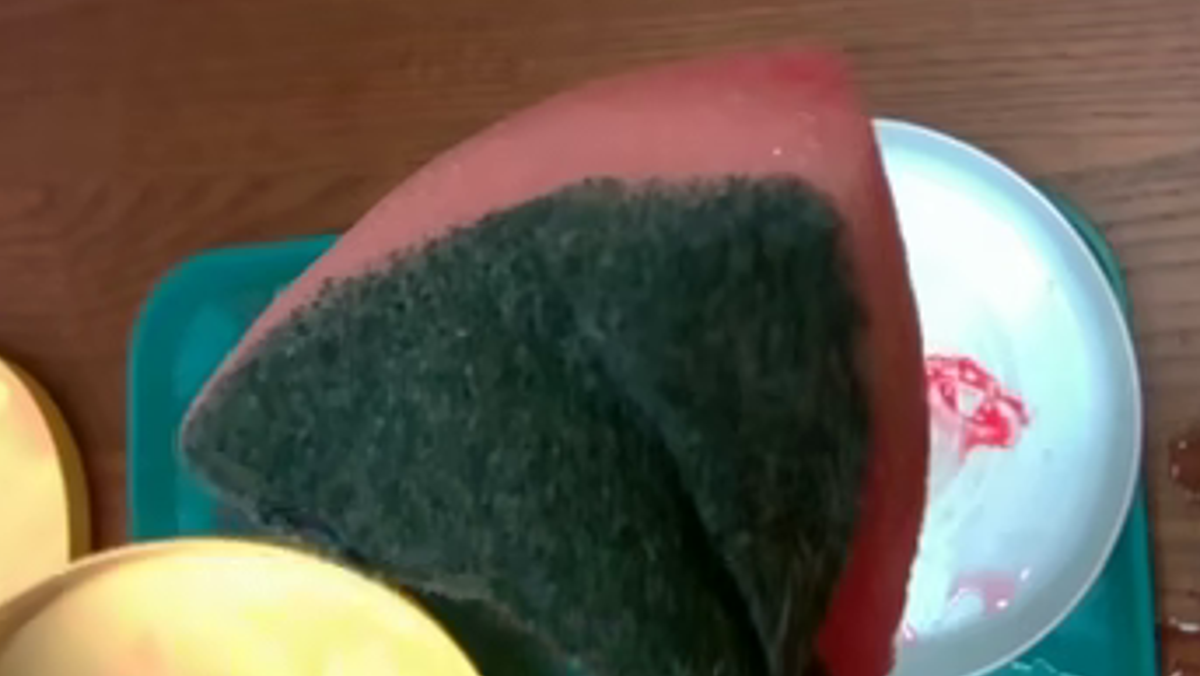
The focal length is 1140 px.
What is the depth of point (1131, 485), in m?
0.346
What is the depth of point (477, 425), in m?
0.097
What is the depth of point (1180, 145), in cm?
36.2
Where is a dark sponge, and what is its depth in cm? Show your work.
Location: (544, 418)
Edges: (483, 601), (752, 179)
Apparent span = √((752 − 483)² + (601 − 179)²) = 500 px
True span ≈ 4.2 cm
Distance from the camera = focal length × true span ÷ apparent span = 1140 × 4.2 ÷ 500 = 9.6 cm
